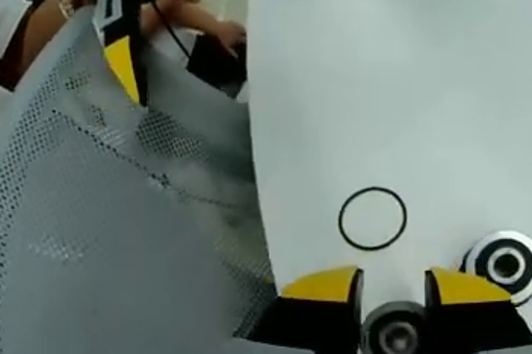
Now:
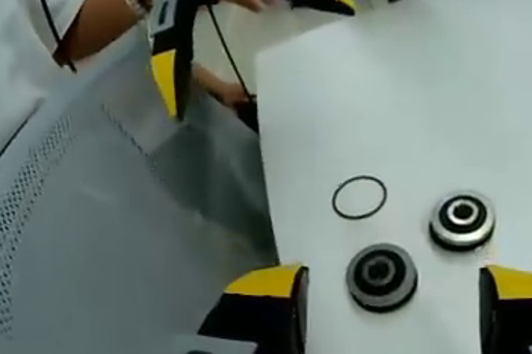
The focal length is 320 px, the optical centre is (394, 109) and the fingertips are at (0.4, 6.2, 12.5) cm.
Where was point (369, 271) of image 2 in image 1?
[386, 340]
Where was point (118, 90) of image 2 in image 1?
[72, 87]
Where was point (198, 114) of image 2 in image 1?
[169, 92]
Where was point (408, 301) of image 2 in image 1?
out of view
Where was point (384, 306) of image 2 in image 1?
out of view
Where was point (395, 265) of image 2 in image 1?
[418, 333]
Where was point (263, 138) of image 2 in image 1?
[253, 131]
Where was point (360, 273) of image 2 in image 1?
[376, 340]
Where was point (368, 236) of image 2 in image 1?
[385, 277]
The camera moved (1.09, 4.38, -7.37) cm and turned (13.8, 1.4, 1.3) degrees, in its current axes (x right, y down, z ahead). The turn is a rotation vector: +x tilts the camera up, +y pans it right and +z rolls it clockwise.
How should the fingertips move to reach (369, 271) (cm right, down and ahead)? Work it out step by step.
Match in image 1: (386, 340)
Lens distortion: too large to triangulate
Depth ≈ 16.9 cm
Right of the camera ≈ -1.4 cm
Down from the camera ≈ 9.4 cm
Offset = (right, down, depth) − fingertips = (-1.4, 9.4, 16.9) − (0.4, 6.2, 12.5) = (-1.8, 3.2, 4.4) cm
Between the fingers? no
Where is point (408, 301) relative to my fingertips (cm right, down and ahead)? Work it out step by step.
Match in image 1: out of view, so can't triangulate
Depth ≈ 16.8 cm
Right of the camera ≈ 0.9 cm
Down from the camera ≈ 11.5 cm
Offset = (right, down, depth) − fingertips = (0.9, 11.5, 16.8) − (0.4, 6.2, 12.5) = (0.5, 5.3, 4.3) cm
Between the fingers? no
